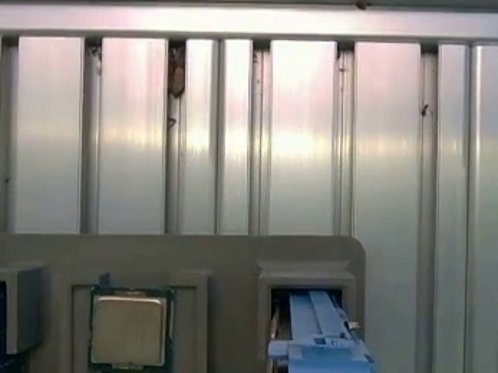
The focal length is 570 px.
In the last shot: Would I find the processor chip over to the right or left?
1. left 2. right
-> 1
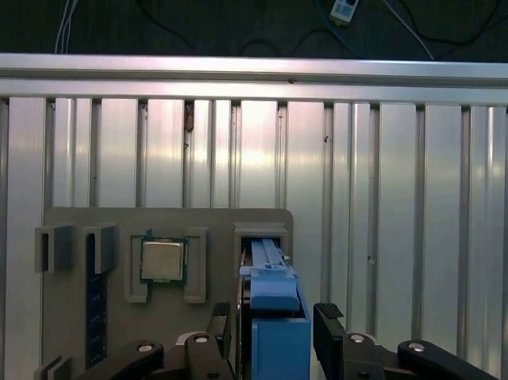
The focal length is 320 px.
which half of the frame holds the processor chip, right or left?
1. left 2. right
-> 1
